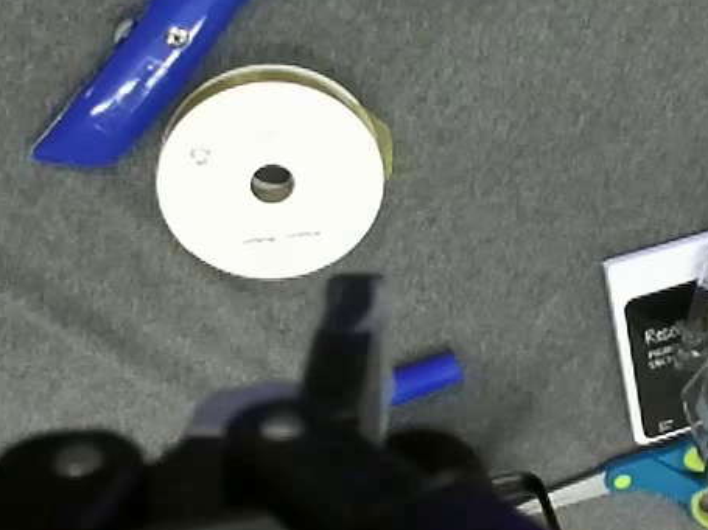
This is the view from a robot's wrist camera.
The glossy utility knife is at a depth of 19 in.
